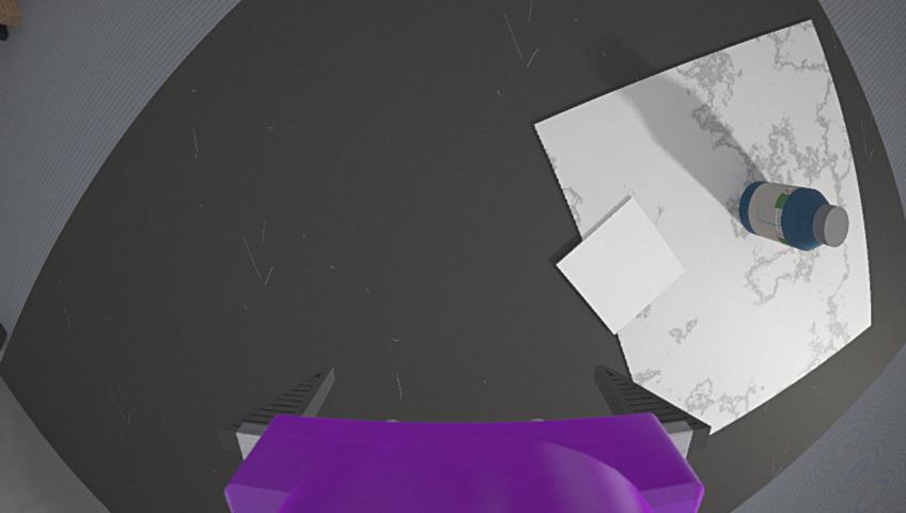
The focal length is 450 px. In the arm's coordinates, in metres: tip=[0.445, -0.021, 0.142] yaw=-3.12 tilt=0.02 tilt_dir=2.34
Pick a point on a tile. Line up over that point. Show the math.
Tile: at (622, 266)
Going straight down, the gripper lands at: (459, 253)
Error right in the image ≈ 0.132 m
Error up in the image ≈ -0.011 m
Image right, in the arm's axes = (cos(yaw), sin(yaw)) = (cos(-3.12), sin(-3.12)) = (-1.000, -0.022)
Image up, in the arm's axes = (-sin(yaw), cos(yaw)) = (0.022, -1.000)
Move = error right · image right + error up · image up = 0.132 · (-1.000, -0.022) + (-0.011) · (0.022, -1.000) = (-0.132, 0.008) m
New position = tip + move = (0.445, -0.021) + (-0.132, 0.008) = (0.313, -0.013) m
Distance to move = √((-0.132)² + 0.008²) = 0.132 m
Lined up already (within 0.02 m)? 0.132 ≥ 0.02, so no
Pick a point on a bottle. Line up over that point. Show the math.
Bottle: at (793, 216)
Going straight down, the gripper lands at: (459, 253)
Error right in the image ≈ 0.246 m
Error up in the image ≈ 0.044 m
Image right, in the arm's axes = (cos(yaw), sin(yaw)) = (cos(-3.12), sin(-3.12)) = (-1.000, -0.022)
Image up, in the arm's axes = (-sin(yaw), cos(yaw)) = (0.022, -1.000)
Move = error right · image right + error up · image up = 0.246 · (-1.000, -0.022) + 0.044 · (0.022, -1.000) = (-0.245, -0.049) m
New position = tip + move = (0.445, -0.021) + (-0.245, -0.049) = (0.200, -0.070) m
Distance to move = √((-0.245)² + (-0.049)²) = 0.250 m
Lined up already (within 0.02 m)? 0.250 ≥ 0.02, so no
